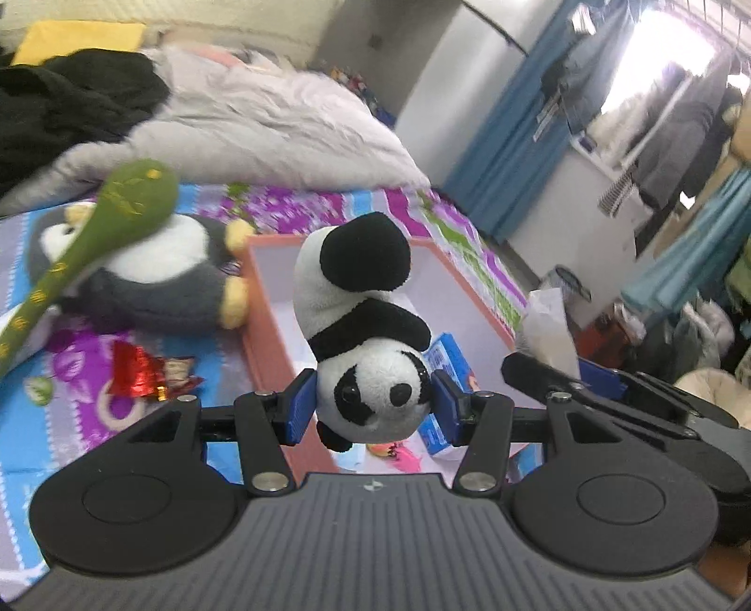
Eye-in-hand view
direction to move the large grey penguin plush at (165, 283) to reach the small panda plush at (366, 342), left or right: right
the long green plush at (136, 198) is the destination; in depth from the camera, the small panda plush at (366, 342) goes farther
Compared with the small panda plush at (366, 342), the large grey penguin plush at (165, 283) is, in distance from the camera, farther.
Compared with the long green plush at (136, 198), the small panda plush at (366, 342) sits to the right in the photo.
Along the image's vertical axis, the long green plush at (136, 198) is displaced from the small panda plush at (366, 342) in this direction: up.
